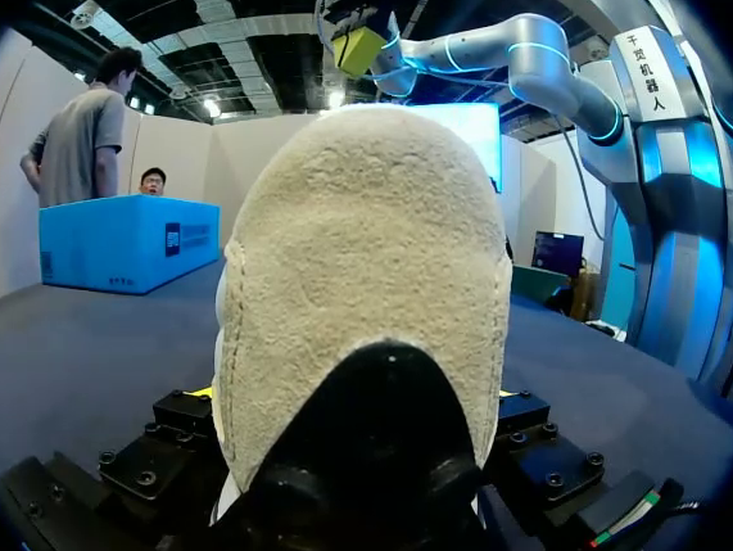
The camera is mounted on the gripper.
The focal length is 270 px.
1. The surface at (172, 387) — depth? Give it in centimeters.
12.9 centimeters
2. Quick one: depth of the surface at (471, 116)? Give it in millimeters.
1543 millimeters
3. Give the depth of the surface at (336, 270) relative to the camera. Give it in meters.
0.062 meters
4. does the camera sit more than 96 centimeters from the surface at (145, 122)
Yes
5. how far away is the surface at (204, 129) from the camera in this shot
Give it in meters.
2.067 meters
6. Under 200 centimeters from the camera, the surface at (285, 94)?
No
